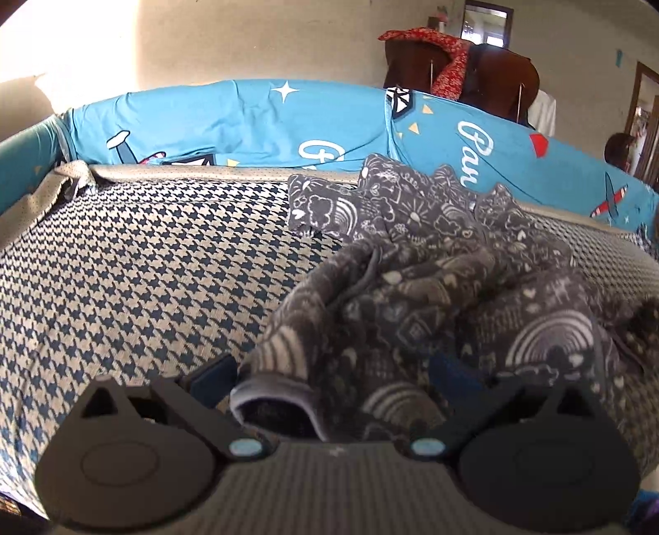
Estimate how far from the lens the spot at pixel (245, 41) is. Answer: 834mm
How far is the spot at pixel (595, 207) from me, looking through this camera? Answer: 550mm
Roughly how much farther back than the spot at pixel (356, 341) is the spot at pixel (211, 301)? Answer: 85mm
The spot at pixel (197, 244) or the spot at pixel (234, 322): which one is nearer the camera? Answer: the spot at pixel (234, 322)
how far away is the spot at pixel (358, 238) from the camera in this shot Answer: 345mm
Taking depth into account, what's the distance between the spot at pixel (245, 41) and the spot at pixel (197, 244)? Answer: 917mm
